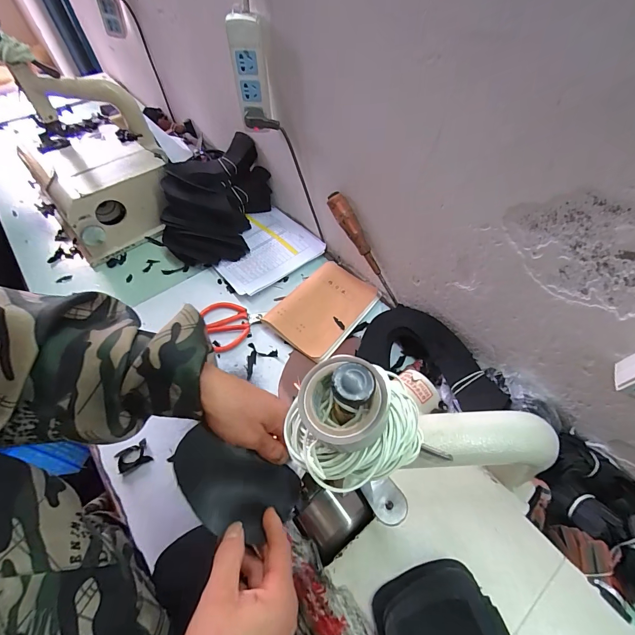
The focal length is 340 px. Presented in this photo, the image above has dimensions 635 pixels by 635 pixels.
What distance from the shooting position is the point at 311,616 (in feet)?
1.000

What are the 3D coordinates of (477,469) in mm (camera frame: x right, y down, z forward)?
(168, 159, 358)

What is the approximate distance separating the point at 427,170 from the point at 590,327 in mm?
268

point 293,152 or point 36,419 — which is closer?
point 36,419

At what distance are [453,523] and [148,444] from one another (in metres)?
0.428

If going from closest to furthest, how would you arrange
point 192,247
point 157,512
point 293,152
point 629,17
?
point 629,17 < point 157,512 < point 293,152 < point 192,247

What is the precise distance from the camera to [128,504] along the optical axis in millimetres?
475

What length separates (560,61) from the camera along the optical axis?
1.059 ft

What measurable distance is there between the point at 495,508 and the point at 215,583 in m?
0.263

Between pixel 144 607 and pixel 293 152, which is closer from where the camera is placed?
pixel 144 607

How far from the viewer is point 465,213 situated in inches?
16.80

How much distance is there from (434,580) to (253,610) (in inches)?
6.03

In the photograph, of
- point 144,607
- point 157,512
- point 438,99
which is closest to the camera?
point 144,607

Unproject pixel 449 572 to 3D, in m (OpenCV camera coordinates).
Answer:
(0.113, 0.218, 0.294)

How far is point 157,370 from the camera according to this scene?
0.294m

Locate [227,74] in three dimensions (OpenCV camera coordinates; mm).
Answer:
(-213, -576, 795)

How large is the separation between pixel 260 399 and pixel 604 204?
0.367 m

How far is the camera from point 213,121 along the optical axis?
1002 mm

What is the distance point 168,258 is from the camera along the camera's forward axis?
2.518 ft

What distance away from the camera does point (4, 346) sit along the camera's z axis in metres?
0.279

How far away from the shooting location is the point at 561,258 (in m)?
0.359

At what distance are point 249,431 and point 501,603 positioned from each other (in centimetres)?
26.2

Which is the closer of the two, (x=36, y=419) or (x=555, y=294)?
(x=36, y=419)
